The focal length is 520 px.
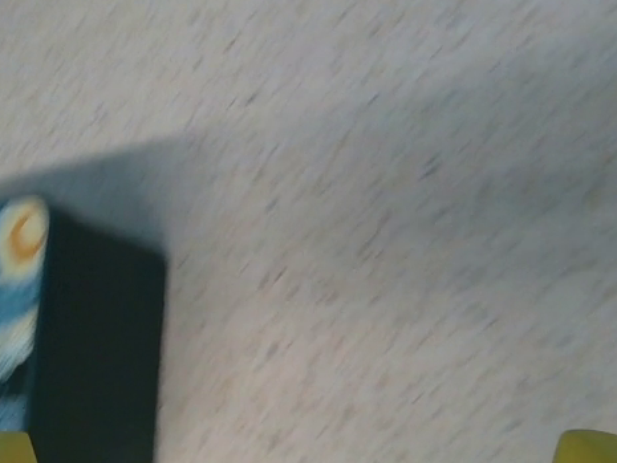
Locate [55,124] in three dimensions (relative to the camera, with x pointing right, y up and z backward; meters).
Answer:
(-0.162, 0.069, -0.329)

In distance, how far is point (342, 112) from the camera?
245 millimetres

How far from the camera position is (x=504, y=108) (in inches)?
8.47

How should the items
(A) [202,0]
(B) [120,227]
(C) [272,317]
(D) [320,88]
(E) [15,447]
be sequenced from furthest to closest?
1. (A) [202,0]
2. (B) [120,227]
3. (D) [320,88]
4. (C) [272,317]
5. (E) [15,447]

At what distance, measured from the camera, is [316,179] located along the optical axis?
240 millimetres

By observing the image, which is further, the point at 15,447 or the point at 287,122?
the point at 287,122

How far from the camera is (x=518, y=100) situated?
0.702ft

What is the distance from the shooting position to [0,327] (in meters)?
0.188

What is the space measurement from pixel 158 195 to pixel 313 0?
0.128m

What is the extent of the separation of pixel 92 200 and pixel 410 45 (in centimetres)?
19.1

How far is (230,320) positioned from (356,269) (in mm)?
64

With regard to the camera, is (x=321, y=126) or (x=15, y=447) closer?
(x=15, y=447)

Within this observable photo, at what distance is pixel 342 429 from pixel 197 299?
0.093 meters

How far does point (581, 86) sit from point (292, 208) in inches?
4.93

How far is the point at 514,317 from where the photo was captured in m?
0.191

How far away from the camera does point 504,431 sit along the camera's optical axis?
18.1cm

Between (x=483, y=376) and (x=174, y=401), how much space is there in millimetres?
138

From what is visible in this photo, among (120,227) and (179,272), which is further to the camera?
(120,227)

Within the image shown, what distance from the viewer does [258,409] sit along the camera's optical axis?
21.9 centimetres

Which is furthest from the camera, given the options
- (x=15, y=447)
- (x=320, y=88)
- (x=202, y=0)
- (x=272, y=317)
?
(x=202, y=0)

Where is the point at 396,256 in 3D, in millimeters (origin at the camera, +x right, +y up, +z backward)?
(36, -11, -215)

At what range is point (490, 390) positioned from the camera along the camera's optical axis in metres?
0.186

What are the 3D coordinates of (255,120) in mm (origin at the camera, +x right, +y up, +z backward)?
(-27, 56, -264)
